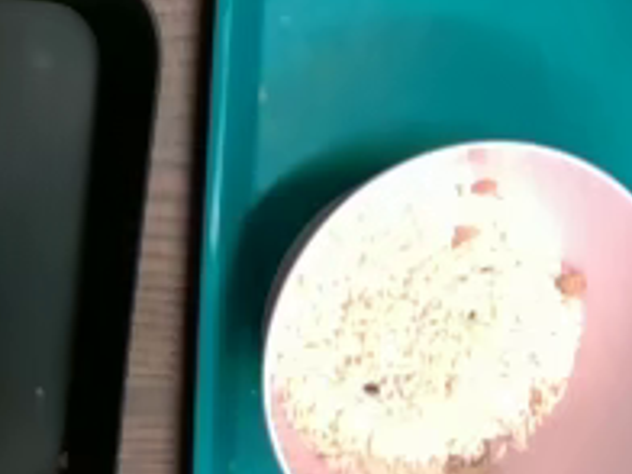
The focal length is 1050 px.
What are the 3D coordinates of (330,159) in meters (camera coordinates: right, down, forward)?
(0.003, -0.023, 0.318)

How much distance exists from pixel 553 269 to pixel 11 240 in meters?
0.160

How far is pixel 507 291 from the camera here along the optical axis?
0.324 m

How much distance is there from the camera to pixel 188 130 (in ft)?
0.999

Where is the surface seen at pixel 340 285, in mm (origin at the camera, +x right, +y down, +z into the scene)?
(6, 14, 307)

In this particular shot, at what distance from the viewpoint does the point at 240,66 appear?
0.982 ft

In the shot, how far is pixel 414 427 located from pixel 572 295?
6.2 centimetres

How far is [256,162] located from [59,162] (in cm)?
5.8

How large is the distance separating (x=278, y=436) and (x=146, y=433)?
5.1cm

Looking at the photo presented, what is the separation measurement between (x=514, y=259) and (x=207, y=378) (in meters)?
0.097

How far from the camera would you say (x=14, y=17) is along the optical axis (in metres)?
0.282

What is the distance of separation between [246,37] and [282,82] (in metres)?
0.018

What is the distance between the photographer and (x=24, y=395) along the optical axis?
0.298 meters

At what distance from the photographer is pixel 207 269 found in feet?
0.978

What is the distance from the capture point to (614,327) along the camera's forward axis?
326mm

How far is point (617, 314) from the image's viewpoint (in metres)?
0.324

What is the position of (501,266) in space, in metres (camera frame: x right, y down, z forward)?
(0.053, 0.009, 0.323)

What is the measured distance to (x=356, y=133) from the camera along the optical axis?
0.319 metres
